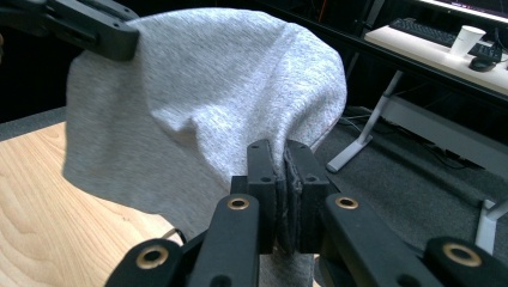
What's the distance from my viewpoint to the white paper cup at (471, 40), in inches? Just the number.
36.7
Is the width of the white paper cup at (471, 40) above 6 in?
No
